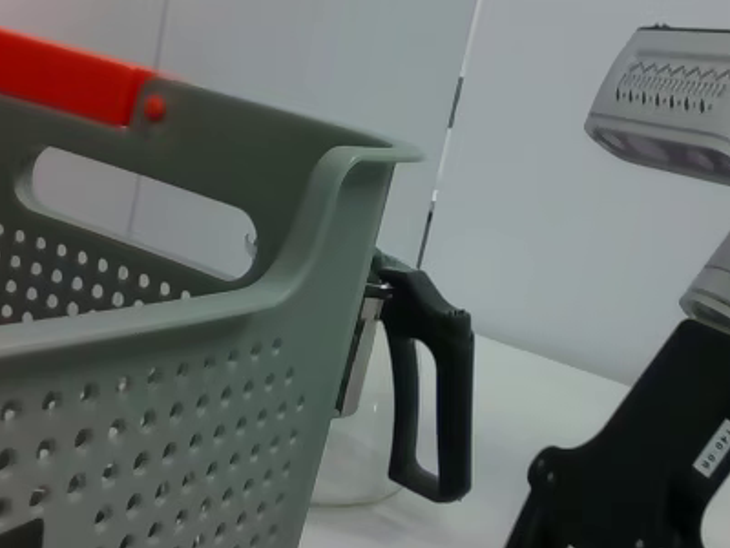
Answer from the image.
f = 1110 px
Based on the photo, the length of the black handle at (x=417, y=315) is estimated at 10.9 centimetres.
In camera coordinates, the black handle at (x=417, y=315) has a depth of 52.0 centimetres.
